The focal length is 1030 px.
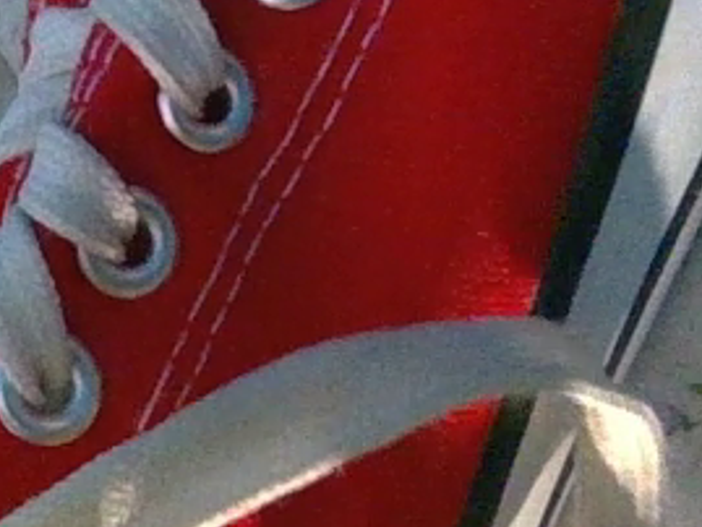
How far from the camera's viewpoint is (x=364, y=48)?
0.095 m

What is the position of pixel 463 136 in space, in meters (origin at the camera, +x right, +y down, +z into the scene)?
(0.010, -0.011, 0.091)

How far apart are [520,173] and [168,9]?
0.112ft

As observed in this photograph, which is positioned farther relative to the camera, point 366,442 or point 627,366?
point 627,366

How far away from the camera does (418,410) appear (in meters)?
0.079

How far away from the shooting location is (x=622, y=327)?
0.104m

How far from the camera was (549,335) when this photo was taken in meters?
0.090

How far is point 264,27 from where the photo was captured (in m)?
0.095

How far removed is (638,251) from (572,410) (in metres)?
0.016

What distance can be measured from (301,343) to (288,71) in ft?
0.085

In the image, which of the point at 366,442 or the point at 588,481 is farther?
the point at 588,481

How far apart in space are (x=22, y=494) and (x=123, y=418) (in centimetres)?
1.1

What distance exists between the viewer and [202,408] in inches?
3.10

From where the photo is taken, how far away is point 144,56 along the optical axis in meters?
0.089

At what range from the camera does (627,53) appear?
8.6 cm

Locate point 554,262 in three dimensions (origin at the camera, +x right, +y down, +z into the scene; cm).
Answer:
(1.7, 0.0, 9.2)

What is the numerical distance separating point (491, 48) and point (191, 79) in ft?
0.086

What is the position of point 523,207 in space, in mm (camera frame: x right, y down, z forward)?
(15, -5, 90)

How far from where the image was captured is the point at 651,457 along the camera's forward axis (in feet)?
0.322
